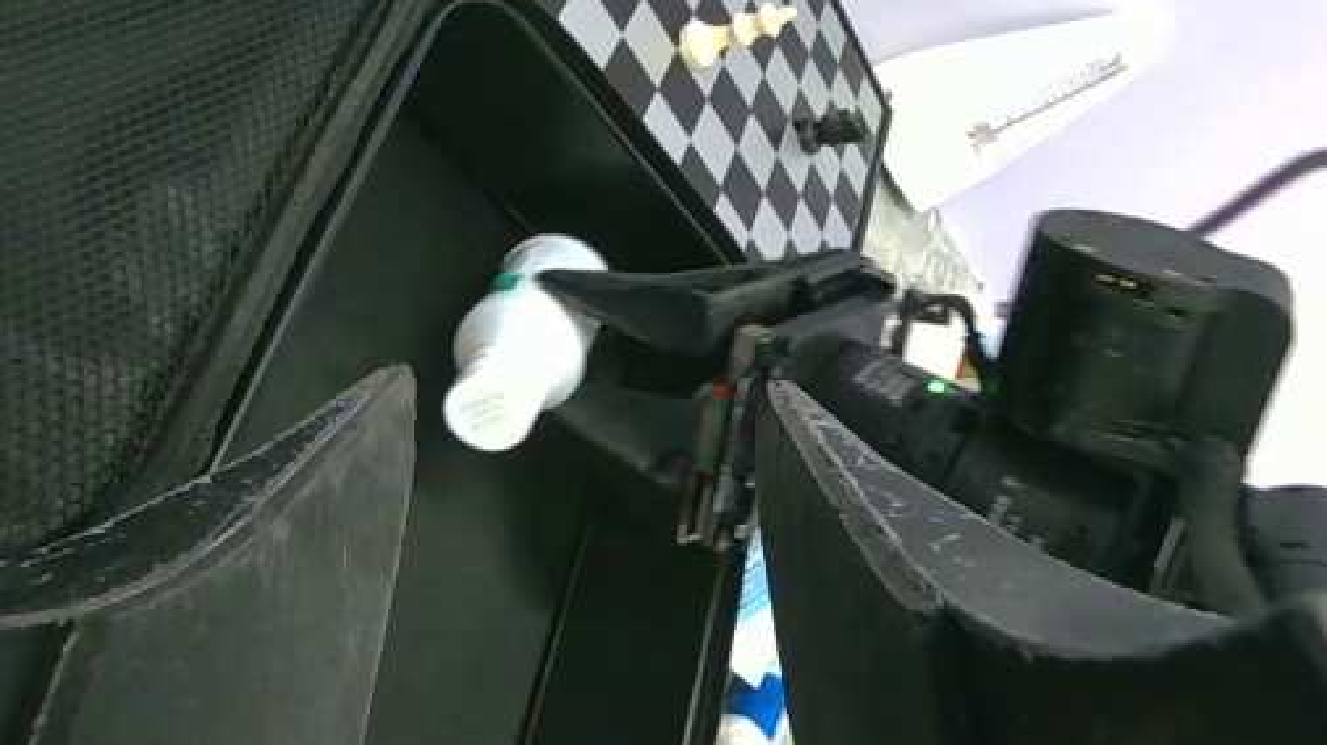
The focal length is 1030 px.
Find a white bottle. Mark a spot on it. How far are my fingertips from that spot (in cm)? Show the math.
Where the fingertips would meet: at (584, 402), depth ≈ 14.9 cm
White bottle: at (520, 344), depth ≈ 35.0 cm
Forward = object depth - fingertip depth = 35.0 - 14.9 = 20.1 cm
Right of the fingertips ≈ -3.0 cm
Down from the fingertips ≈ 0.5 cm
Total distance = √(forward² + right² + down²) = √(20.1² + (-3.0)² + 0.5²) = 20.3 cm
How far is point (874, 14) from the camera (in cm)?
82.2
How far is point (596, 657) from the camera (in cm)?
40.5
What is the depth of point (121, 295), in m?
0.215
